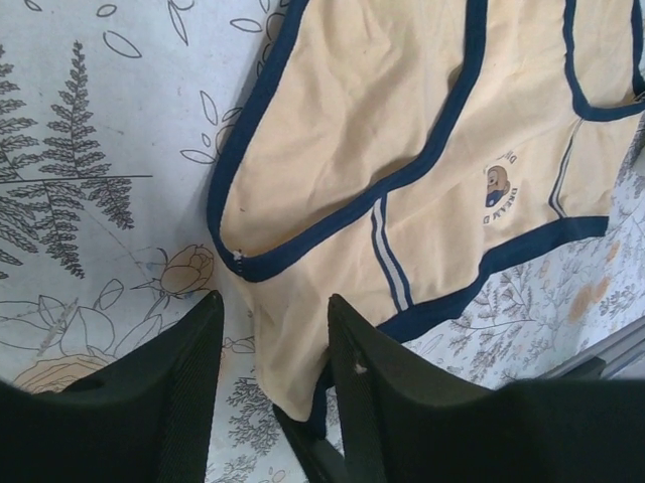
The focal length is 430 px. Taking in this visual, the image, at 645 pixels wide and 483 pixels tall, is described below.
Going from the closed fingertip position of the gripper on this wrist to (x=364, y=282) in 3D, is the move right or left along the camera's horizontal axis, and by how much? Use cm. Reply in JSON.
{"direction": "right", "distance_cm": 3.3}

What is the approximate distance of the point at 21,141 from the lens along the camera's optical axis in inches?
3.84

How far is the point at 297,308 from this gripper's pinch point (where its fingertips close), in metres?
0.013

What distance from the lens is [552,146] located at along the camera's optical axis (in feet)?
0.844

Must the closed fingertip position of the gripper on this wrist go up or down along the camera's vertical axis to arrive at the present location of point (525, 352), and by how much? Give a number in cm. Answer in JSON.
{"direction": "down", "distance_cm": 6.7}

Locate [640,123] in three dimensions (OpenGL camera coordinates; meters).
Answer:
(0.234, 0.088, -0.341)

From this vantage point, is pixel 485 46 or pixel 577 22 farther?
pixel 577 22

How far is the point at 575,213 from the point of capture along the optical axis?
0.969 ft

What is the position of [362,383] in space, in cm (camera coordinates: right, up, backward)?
(0.7, -2.7, -8.2)

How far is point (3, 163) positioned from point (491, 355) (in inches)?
12.16

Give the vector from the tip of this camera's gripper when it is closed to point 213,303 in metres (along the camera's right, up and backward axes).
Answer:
(-0.018, 0.001, 0.018)

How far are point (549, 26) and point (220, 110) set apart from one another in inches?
6.97

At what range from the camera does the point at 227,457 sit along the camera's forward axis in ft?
0.586

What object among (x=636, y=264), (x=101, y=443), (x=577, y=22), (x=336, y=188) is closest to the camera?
(x=101, y=443)

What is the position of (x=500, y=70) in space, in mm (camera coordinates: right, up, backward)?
(79, 76, -201)

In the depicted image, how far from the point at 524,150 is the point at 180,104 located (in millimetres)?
188

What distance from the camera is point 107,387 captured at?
67mm

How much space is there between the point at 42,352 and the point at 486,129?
195mm

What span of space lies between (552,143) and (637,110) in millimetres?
93

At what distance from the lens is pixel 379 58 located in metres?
0.159

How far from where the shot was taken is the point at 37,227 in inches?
4.16

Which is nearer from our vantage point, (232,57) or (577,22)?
(232,57)

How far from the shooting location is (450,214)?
20.8 centimetres

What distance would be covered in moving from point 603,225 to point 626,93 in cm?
9.0

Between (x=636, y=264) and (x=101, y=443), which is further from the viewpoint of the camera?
(x=636, y=264)

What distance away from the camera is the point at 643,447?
3.4 cm

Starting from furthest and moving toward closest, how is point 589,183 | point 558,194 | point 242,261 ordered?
1. point 589,183
2. point 558,194
3. point 242,261
